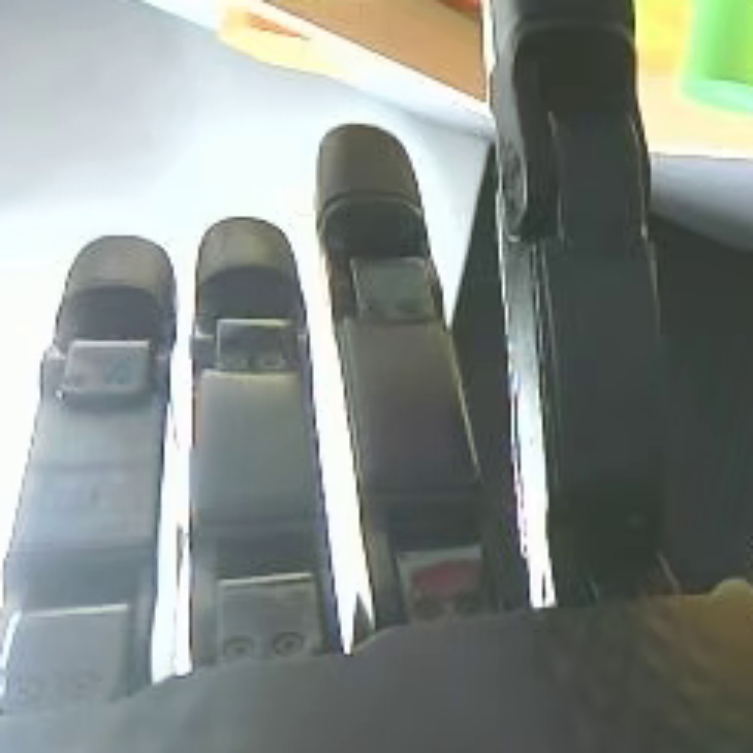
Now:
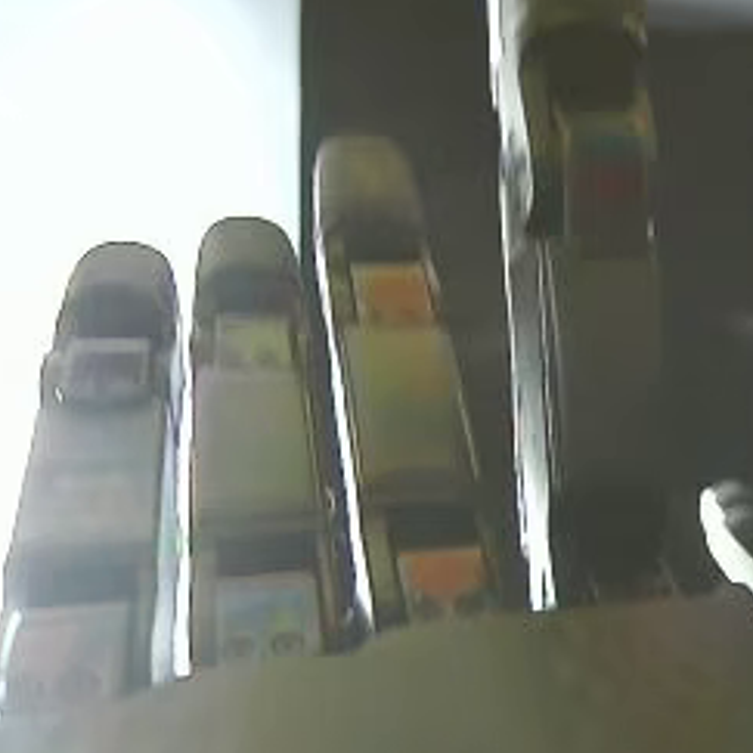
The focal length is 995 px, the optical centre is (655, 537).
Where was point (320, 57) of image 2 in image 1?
[480, 222]
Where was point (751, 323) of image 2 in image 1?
out of view
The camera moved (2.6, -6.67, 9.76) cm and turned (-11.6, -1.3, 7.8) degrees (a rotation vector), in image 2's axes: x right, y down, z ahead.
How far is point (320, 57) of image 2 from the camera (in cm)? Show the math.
In image 1: (480, 222)
Lens distortion: too large to triangulate
Depth ≈ 41.5 cm
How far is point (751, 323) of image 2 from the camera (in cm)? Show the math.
In image 1: out of view, so can't triangulate
Depth ≈ 61.0 cm
